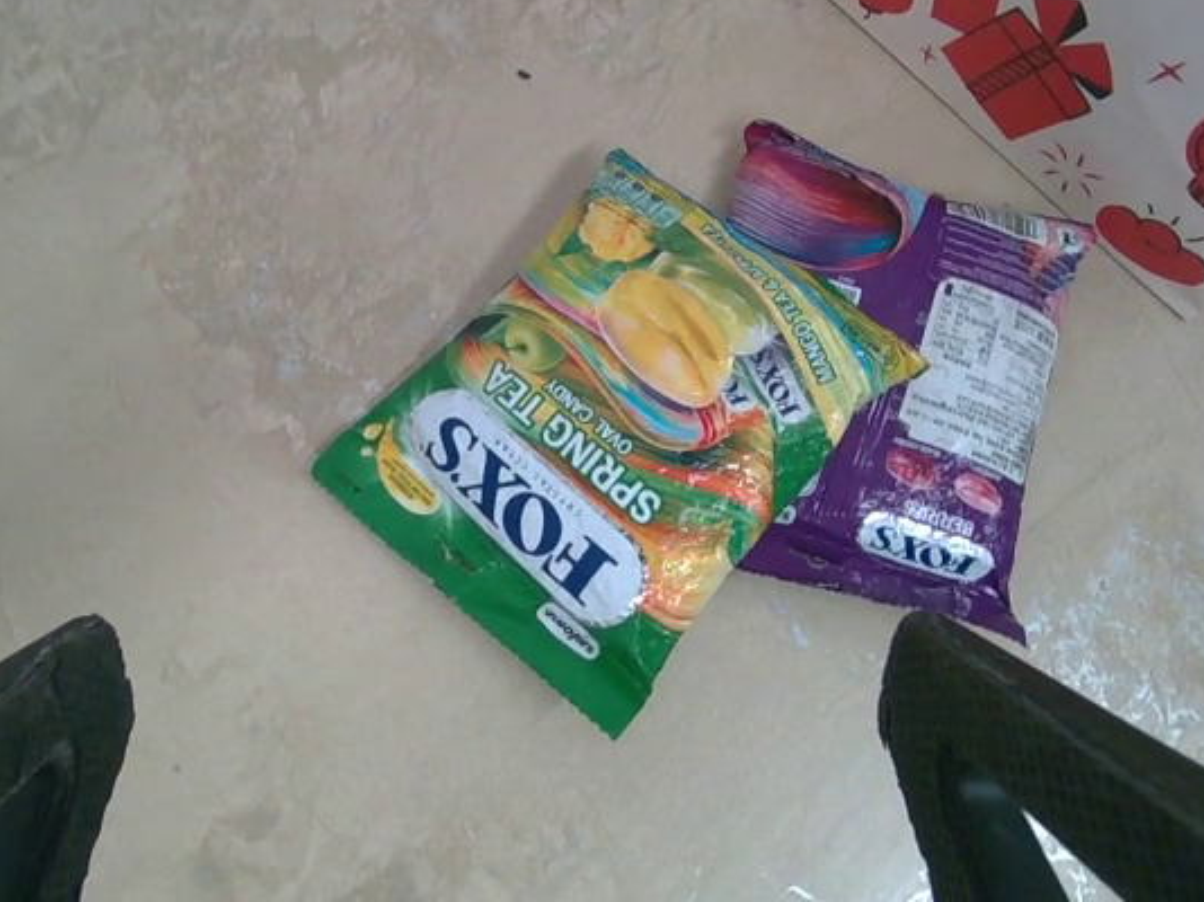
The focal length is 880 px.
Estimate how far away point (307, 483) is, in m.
0.315
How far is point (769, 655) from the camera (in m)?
0.296
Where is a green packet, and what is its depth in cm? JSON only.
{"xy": [614, 409], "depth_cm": 28.3}
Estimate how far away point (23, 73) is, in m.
0.373
